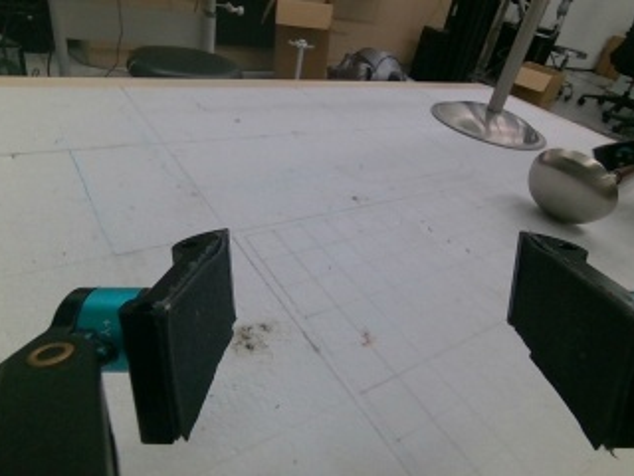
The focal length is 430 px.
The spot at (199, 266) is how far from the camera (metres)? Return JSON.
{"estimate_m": 0.084}

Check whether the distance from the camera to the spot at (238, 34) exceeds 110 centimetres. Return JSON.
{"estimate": true}

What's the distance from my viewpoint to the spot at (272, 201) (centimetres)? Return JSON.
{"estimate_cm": 29.9}

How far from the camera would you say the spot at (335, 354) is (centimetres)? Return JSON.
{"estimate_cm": 19.9}

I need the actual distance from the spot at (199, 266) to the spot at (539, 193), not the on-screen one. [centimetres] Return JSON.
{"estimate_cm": 33.0}

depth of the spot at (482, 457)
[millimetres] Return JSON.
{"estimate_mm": 168}

